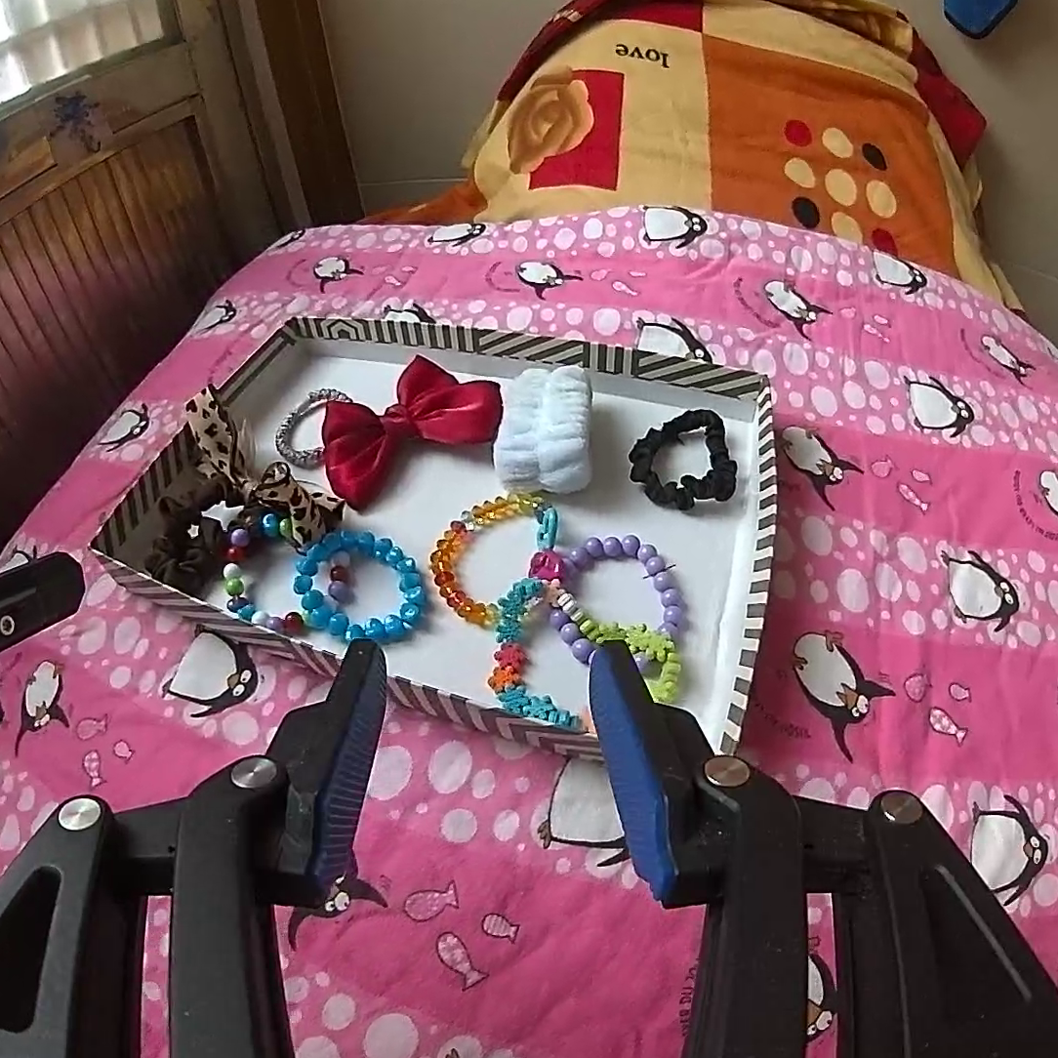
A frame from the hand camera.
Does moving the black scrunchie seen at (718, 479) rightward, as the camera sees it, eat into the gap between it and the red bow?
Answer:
No
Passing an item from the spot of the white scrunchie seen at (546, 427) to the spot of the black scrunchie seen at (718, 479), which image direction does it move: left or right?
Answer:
Right
